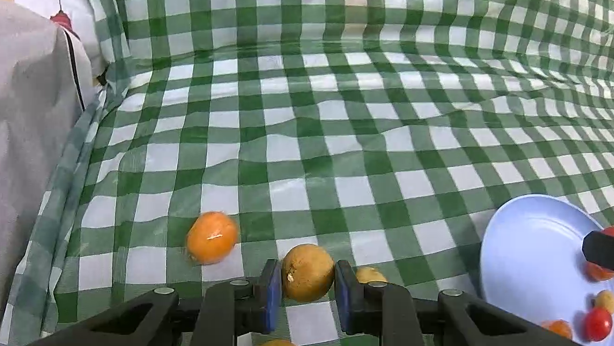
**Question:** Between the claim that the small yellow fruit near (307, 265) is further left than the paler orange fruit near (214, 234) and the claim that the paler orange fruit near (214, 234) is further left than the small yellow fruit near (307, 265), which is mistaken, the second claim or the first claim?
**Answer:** The first claim.

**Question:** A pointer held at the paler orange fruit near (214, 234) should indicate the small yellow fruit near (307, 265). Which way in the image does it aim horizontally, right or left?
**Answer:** Right.

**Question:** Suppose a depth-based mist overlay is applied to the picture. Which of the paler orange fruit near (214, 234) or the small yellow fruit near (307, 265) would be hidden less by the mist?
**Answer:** The small yellow fruit.

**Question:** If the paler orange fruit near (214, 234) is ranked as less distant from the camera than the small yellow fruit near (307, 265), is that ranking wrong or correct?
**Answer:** Wrong.

